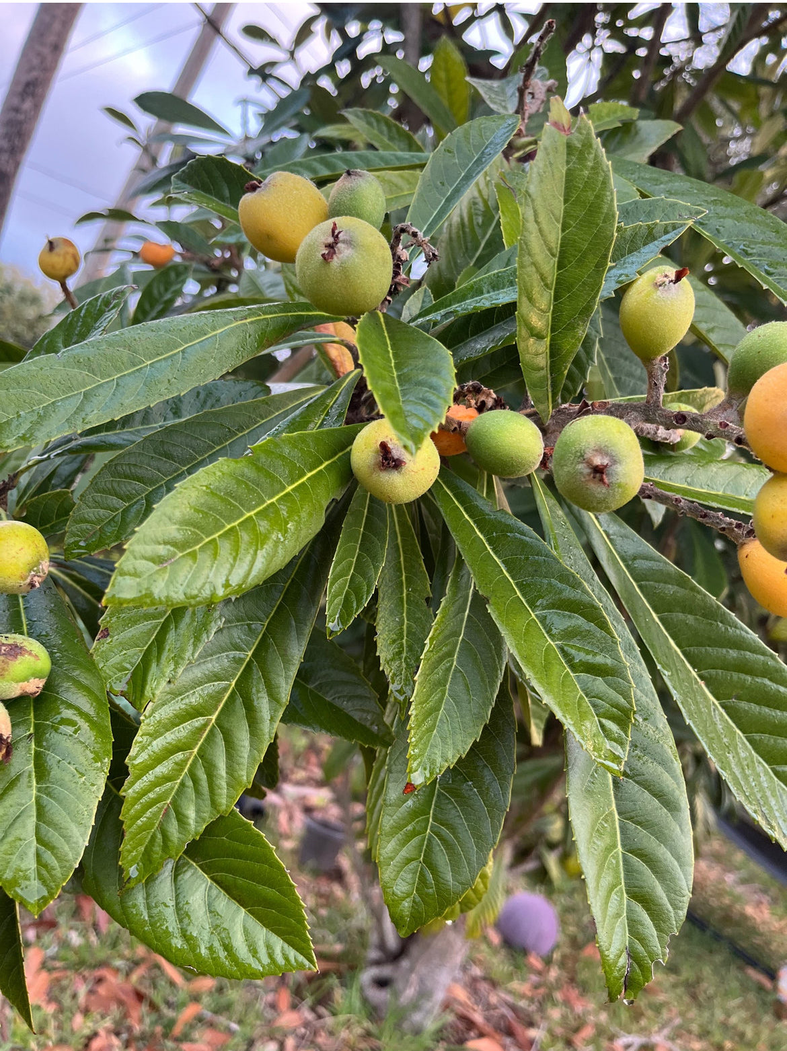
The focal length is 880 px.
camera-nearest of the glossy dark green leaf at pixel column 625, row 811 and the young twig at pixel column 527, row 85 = glossy dark green leaf
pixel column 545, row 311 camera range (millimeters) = 348
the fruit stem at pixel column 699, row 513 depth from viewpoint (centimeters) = 35
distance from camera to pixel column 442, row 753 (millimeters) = 338
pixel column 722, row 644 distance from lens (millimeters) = 387
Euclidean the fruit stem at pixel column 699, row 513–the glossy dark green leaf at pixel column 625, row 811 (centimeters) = 13
